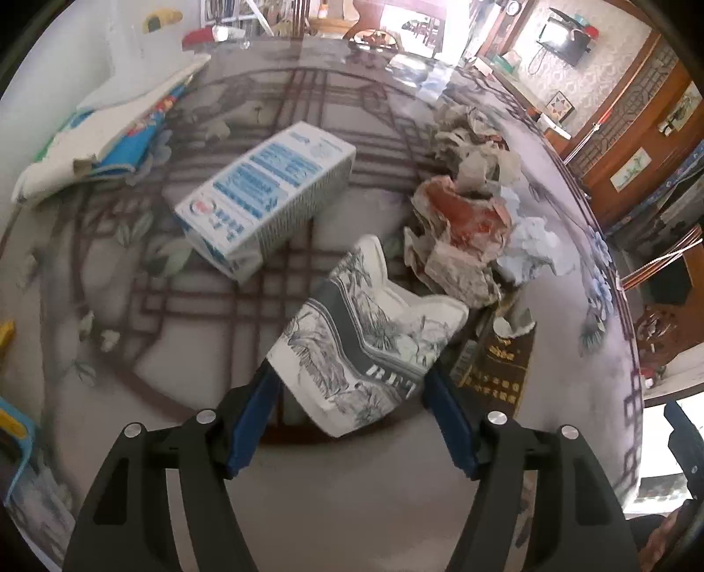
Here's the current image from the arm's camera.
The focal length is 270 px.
the depth at the blue-and-white carton? 13.2 cm
Find the reddish crumpled wrapper. Give the pixel, then the depth in centimetres. (467, 225), 13.9 cm
please estimate depth for the crushed paper cup 10.1 cm
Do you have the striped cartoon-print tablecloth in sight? no
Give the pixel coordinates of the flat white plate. not in view
